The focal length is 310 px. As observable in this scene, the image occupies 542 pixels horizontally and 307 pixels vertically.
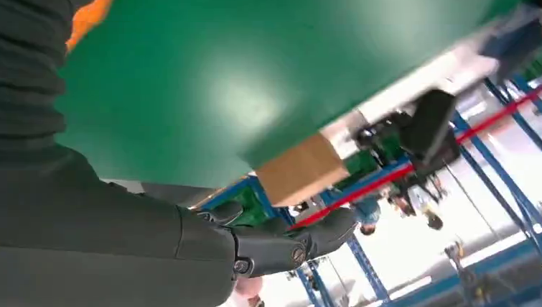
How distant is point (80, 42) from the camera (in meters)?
0.290

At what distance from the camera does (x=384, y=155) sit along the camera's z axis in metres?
2.369

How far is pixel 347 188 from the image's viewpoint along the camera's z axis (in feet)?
8.316

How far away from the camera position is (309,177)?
0.817 metres

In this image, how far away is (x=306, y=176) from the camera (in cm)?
82.0

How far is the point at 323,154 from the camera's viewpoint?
81.8 centimetres

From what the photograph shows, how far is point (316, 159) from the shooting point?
0.820 m

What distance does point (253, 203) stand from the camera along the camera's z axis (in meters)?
2.683
